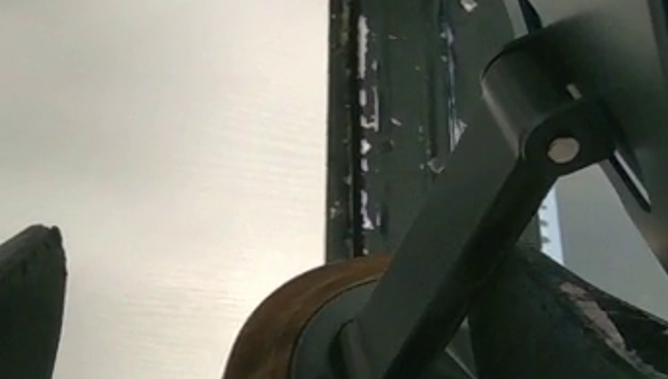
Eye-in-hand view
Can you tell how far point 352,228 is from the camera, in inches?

Around 18.9 inches.

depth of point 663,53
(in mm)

Around 75 millimeters.

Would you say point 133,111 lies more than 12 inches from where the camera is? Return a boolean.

True

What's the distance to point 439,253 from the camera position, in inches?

Around 5.2 inches.

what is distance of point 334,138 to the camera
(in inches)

Around 19.7 inches.

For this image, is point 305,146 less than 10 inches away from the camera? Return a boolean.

False

